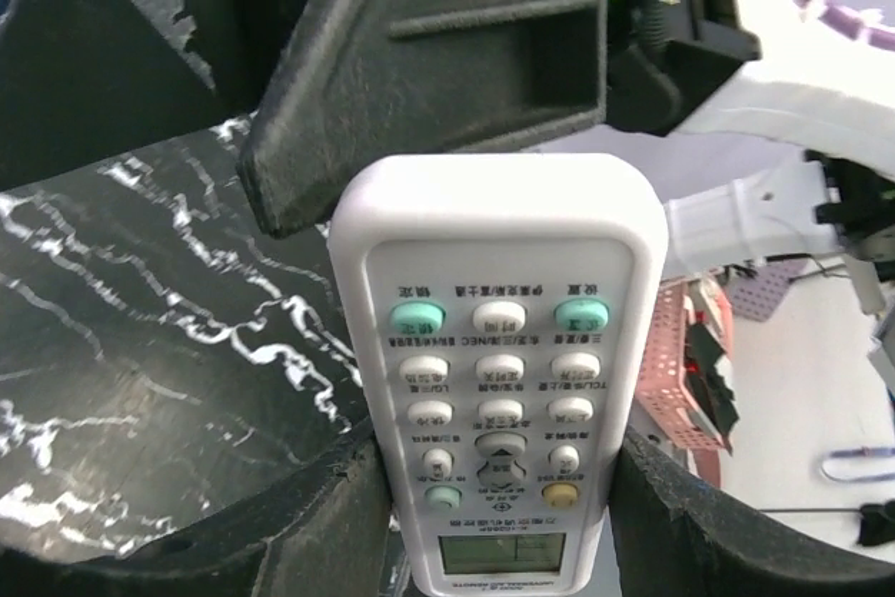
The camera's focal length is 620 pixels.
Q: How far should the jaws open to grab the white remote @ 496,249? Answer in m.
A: Maybe 0.047 meters.
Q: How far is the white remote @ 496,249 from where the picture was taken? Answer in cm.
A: Roughly 8.8 centimeters from the viewpoint.
